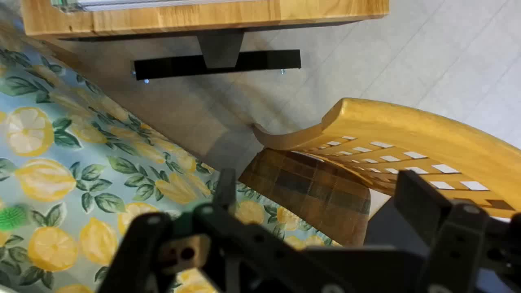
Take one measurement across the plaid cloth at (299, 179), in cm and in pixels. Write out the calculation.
Actual span ≈ 40.4 cm
Endpoints: (257, 153), (367, 222)
Span in pixels = √((367 − 257)² + (222 − 153)²) = 130 px
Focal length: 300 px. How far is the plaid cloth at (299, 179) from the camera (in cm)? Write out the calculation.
Distance from the camera = focal length × actual span / span in pixels = 300 × 40.4 / 130 = 93.2 cm
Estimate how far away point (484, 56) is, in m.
1.386
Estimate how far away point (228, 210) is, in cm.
12.7
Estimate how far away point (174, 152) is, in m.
0.804
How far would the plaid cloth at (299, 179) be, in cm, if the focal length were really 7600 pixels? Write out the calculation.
Distance from the camera = focal length × actual span / span in pixels = 7600 × 40.4 / 130 = 2361.8 cm
